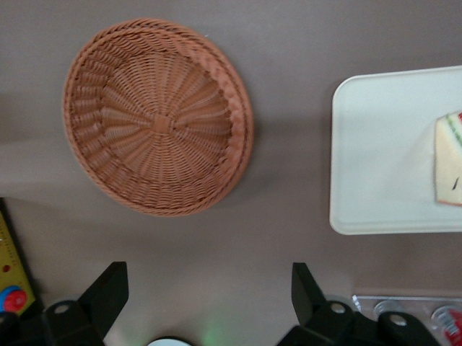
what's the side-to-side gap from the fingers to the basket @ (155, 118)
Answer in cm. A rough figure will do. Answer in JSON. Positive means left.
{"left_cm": 11}
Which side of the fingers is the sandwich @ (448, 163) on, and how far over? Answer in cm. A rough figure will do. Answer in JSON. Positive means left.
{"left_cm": -35}
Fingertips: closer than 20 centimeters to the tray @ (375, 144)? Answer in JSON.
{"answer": false}
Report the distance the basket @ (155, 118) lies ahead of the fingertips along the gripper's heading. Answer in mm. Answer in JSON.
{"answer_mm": 309}
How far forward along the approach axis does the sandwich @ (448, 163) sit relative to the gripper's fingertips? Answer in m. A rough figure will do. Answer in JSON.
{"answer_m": 0.27}
